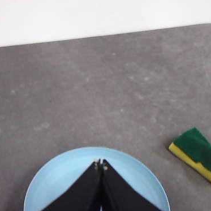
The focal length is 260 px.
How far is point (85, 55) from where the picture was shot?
77.1 cm

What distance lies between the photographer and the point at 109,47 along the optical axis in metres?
0.84

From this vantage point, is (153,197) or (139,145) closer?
(153,197)

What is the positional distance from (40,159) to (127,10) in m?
0.64

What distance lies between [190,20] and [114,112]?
69.4cm

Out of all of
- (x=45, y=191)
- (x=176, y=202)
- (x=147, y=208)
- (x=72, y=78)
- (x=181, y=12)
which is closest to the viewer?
(x=147, y=208)

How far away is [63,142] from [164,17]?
0.72 metres

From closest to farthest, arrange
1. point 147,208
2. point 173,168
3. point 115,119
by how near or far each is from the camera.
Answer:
point 147,208 → point 173,168 → point 115,119

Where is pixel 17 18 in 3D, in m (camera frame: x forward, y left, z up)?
(0.721, 0.244, 0.239)

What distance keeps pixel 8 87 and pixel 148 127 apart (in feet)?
1.08

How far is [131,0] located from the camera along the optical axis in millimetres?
873

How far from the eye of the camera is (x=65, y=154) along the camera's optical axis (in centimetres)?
41.8

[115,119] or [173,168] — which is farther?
[115,119]

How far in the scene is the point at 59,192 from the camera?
38.6 centimetres

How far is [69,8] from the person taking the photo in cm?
78.0

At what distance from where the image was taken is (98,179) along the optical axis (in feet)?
0.35

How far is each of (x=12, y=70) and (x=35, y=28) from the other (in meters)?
0.18

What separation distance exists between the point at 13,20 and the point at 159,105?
0.46 meters

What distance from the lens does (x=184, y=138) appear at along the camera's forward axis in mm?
471

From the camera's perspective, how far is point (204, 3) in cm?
104.7

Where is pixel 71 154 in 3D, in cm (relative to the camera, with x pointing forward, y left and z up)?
(42.3, 5.7, -8.1)

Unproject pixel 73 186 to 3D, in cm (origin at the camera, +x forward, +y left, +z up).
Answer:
(9.9, 1.3, -3.2)

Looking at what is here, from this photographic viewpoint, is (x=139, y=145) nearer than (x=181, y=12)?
Yes
